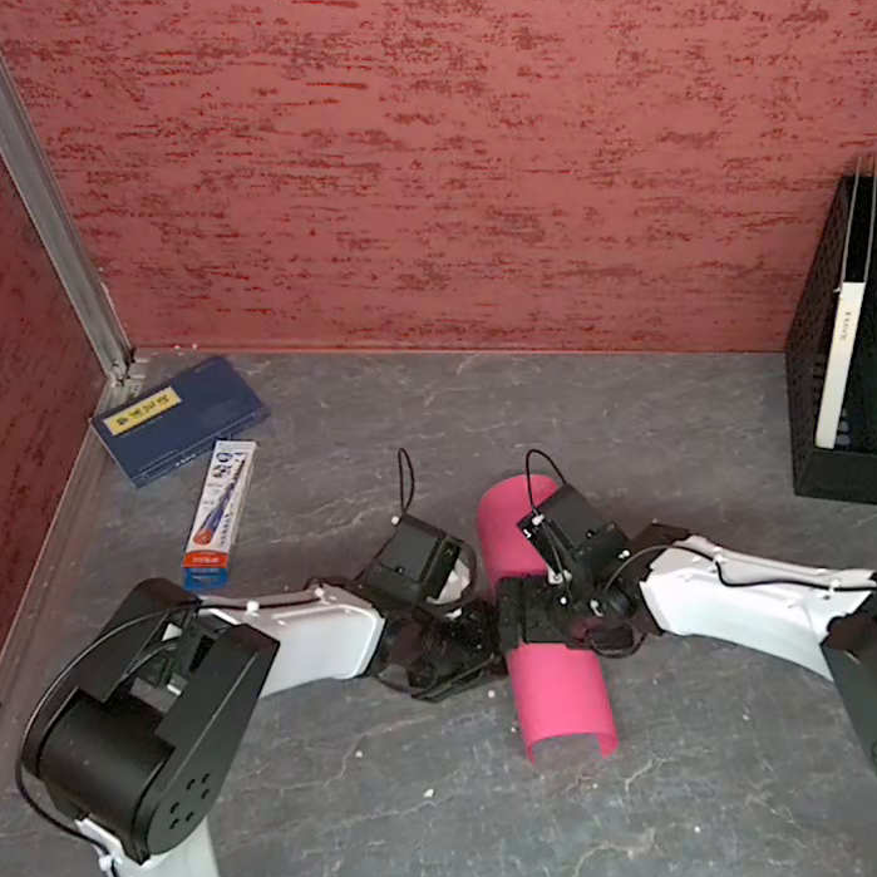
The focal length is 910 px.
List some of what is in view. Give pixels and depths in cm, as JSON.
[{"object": "white book", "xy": [851, 285], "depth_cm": 88.0}, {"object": "dark blue box", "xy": [178, 422], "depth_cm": 114.0}]
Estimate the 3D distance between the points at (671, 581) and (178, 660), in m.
0.342
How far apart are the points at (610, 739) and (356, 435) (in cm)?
49.1
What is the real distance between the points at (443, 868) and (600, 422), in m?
0.560
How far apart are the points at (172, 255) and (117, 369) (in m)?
0.205
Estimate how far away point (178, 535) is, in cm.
104.3
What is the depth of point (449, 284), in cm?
116.9
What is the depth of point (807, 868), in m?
0.831
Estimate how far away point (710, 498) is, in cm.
109.0
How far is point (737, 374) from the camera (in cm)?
122.3
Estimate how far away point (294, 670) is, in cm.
59.8
